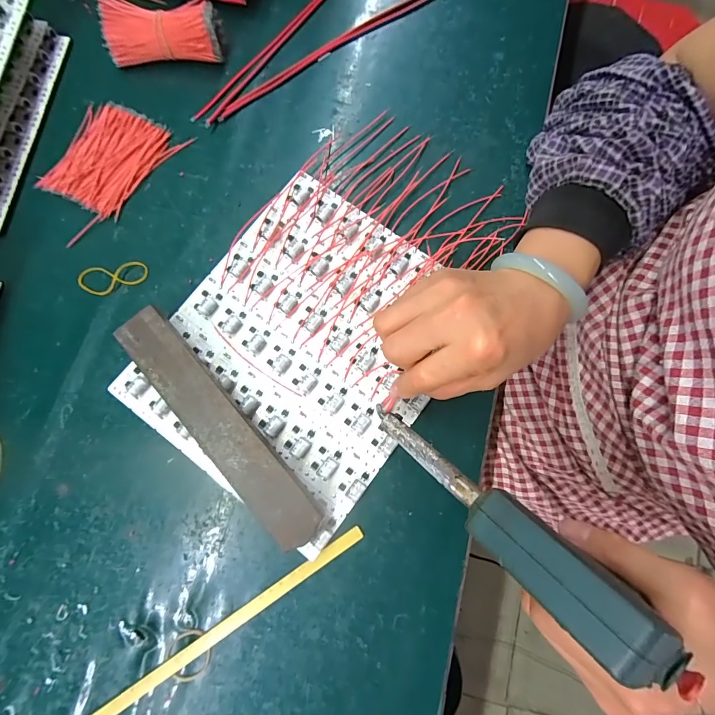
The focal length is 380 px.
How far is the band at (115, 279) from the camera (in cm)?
31.5
